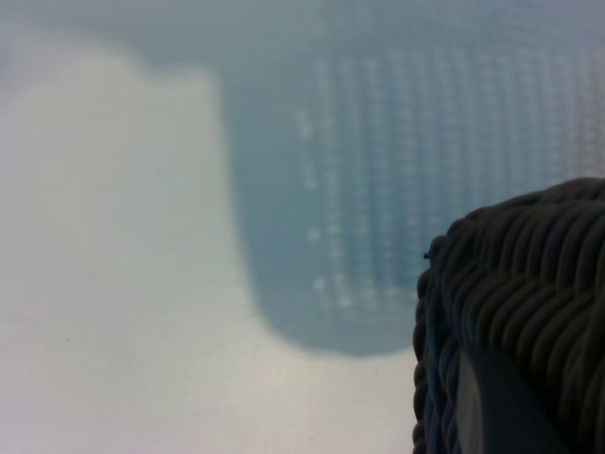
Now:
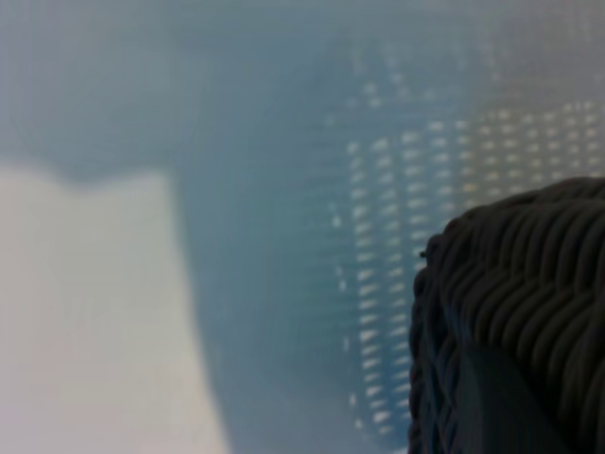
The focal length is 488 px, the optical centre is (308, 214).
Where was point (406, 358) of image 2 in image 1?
hidden
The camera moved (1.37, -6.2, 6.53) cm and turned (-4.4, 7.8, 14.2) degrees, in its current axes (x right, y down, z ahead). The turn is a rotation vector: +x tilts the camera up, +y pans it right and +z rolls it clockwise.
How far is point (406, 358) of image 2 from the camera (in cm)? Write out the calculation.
Match in image 1: hidden, so can't triangulate
Depth by eye ≈ 18.5 cm
